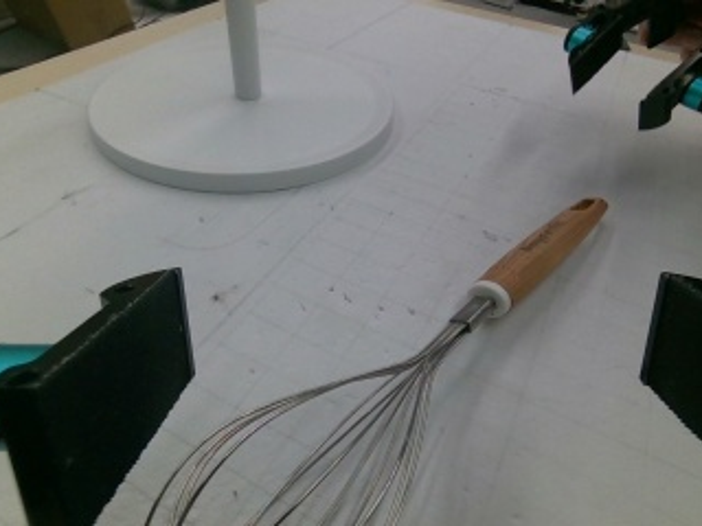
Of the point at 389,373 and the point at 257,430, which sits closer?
the point at 257,430

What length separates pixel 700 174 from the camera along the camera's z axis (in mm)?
324

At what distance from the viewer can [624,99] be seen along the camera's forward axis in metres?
0.409

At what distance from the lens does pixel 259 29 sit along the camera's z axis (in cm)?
47.3

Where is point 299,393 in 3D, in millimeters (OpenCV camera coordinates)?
(-20, 50, 184)

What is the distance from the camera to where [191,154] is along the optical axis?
284mm

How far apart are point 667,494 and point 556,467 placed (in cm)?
3.9

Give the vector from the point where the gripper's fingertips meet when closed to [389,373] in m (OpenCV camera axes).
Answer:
(0.002, 0.037, 0.080)

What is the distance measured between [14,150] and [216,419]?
0.769 ft

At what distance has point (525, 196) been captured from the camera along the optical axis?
0.959 feet

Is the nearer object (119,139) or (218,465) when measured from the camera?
(218,465)

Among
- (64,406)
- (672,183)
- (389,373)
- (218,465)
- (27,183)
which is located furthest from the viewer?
(672,183)

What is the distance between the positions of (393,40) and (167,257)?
13.98 inches

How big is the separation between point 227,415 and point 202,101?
0.783 ft

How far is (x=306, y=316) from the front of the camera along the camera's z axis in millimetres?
213

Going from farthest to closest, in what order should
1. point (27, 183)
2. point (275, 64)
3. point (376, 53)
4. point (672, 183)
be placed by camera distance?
1. point (376, 53)
2. point (275, 64)
3. point (672, 183)
4. point (27, 183)

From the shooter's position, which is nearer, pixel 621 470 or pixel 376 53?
pixel 621 470

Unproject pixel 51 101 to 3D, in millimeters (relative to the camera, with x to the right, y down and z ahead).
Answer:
(-212, -114, 343)

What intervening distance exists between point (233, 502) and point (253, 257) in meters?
0.117

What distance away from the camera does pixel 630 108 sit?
39.7 cm

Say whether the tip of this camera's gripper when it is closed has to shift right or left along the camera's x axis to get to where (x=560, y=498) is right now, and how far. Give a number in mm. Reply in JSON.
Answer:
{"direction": "right", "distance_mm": 58}

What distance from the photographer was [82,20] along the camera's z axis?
1852 mm

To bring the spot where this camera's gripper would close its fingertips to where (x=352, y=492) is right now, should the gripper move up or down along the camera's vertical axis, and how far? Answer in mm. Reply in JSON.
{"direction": "down", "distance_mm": 69}

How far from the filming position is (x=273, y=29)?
476mm

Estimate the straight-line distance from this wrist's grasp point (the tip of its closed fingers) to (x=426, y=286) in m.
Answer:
0.120

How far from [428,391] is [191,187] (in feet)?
0.580

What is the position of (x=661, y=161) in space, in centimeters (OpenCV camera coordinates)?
(22.5, -7.4, 33.4)
